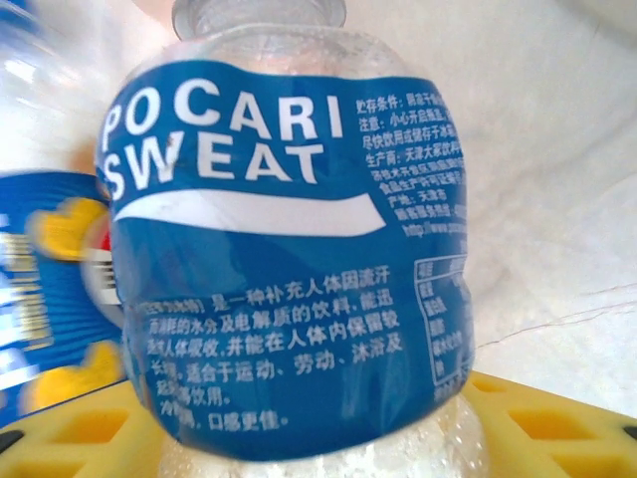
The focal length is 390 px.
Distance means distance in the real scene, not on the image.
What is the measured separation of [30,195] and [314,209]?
0.369 feet

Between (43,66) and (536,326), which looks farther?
(43,66)

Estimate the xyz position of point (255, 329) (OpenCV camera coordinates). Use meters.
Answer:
(-0.008, 0.012, 0.053)

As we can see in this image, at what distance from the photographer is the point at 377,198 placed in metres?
0.06

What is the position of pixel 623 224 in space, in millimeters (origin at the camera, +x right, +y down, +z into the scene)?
(110, -6, 137)

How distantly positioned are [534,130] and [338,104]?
0.379 feet

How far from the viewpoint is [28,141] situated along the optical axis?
19.3 centimetres

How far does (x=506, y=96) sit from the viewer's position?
0.15m

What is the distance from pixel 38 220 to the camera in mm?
123

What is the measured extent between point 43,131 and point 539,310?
9.26 inches

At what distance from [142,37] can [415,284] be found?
187 millimetres

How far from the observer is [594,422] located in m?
0.06

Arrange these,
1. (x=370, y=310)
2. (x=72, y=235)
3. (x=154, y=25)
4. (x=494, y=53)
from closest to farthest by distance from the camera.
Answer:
(x=370, y=310) → (x=72, y=235) → (x=494, y=53) → (x=154, y=25)

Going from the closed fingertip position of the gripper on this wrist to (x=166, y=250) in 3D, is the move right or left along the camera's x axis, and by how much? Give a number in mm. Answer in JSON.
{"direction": "left", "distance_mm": 23}

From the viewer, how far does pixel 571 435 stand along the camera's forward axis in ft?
0.22

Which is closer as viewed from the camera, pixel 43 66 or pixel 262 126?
pixel 262 126

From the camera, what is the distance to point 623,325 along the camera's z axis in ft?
0.44

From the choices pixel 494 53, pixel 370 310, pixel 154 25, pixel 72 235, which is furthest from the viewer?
pixel 154 25

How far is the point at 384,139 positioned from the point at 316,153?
0.01 metres

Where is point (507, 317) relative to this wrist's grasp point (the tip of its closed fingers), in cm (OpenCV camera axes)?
(7.0, -0.7, 5.0)

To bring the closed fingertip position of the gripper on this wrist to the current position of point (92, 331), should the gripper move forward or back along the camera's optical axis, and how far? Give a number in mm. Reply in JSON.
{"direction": "forward", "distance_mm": 28}

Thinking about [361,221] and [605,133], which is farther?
[605,133]

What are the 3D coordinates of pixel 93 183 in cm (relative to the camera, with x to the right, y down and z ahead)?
(-7.8, -2.0, 13.8)

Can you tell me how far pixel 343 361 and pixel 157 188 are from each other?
36mm

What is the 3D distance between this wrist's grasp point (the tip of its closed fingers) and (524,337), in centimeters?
8.9

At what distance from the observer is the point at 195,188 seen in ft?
0.18

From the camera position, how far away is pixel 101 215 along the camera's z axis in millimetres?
136
